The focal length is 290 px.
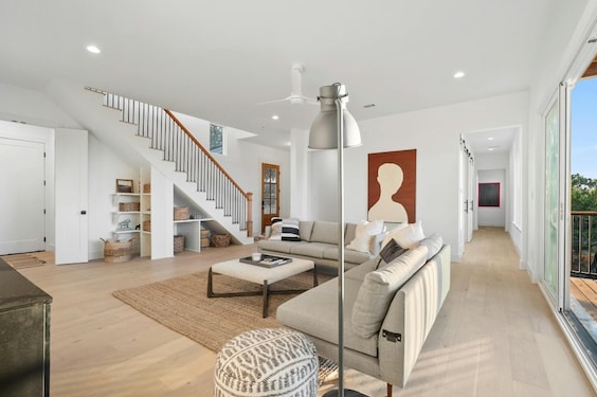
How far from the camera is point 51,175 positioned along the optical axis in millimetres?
6426

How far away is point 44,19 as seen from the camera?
287cm

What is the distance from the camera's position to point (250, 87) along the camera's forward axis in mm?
4369

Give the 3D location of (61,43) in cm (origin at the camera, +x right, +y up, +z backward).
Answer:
(-265, 174, -332)

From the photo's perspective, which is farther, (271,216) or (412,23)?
(271,216)

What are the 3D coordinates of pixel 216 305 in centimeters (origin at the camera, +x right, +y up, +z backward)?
(-87, -114, -307)

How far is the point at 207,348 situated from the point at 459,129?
503cm

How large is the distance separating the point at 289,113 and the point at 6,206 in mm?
5944

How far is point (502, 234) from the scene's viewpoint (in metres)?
8.42

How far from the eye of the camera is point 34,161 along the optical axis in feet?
20.6

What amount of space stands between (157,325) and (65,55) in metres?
3.41

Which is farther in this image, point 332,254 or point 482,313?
point 332,254

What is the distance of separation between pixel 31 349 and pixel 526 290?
4415 millimetres

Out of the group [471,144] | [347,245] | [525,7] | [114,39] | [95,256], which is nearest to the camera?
[525,7]

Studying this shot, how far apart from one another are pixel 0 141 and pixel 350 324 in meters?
7.67

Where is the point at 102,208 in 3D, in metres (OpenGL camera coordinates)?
(-3.75, -0.19, -5.60)

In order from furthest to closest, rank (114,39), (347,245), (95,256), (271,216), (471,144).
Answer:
(271,216), (471,144), (95,256), (347,245), (114,39)

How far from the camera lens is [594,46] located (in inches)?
76.1

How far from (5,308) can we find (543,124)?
186 inches

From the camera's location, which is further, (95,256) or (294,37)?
(95,256)

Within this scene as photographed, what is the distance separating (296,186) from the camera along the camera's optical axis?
649 centimetres

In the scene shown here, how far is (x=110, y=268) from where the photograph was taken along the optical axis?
478cm

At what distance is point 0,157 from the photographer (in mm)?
5848
